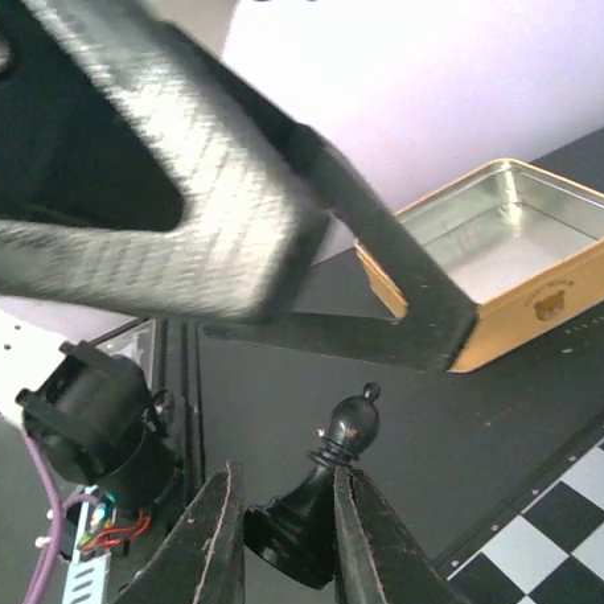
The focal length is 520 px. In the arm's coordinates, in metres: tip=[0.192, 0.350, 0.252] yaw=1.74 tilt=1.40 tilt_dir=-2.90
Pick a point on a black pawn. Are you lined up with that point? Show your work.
Black pawn: pixel (288, 531)
Going straight down, the gripper lands at: (288, 498)
Error right in the picture ≈ 0.001 m
Error up in the picture ≈ -0.007 m
Picture right, in the arm's axes = (cos(yaw), sin(yaw)) = (cos(1.74), sin(1.74)) = (-0.168, 0.986)
Picture up, in the arm's axes = (-sin(yaw), cos(yaw)) = (-0.986, -0.168)
Move = error right × picture right + error up × picture up = 0.001 × (-0.168, 0.986) + (-0.007) × (-0.986, -0.168) = (0.007, 0.002) m
New position = tip + move = (0.192, 0.350) + (0.007, 0.002) = (0.199, 0.352) m
Length of the move = √(0.007² + 0.002²) = 0.007 m
Lined up (within 0.02 m)? 0.007 < 0.02, so yes
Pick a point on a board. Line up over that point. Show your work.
Board: pixel (594, 549)
Going straight down, the gripper lands at: (288, 498)
Error right in the picture ≈ 0.082 m
Error up in the picture ≈ 0.090 m, ignoring height (the point only appears below the landing spot because of the viewpoint)
Picture right, in the arm's axes = (cos(yaw), sin(yaw)) = (cos(1.74), sin(1.74)) = (-0.168, 0.986)
Picture up, in the arm's axes = (-sin(yaw), cos(yaw)) = (-0.986, -0.168)
Move = error right × picture right + error up × picture up = 0.082 × (-0.168, 0.986) + 0.090 × (-0.986, -0.168) = (-0.103, 0.066) m
New position = tip + move = (0.192, 0.350) + (-0.103, 0.066) = (0.089, 0.416) m
Length of the move = √((-0.103)² + 0.066²) = 0.122 m
Lined up to begin with (within 0.02 m)? 0.122 ≥ 0.02, so no
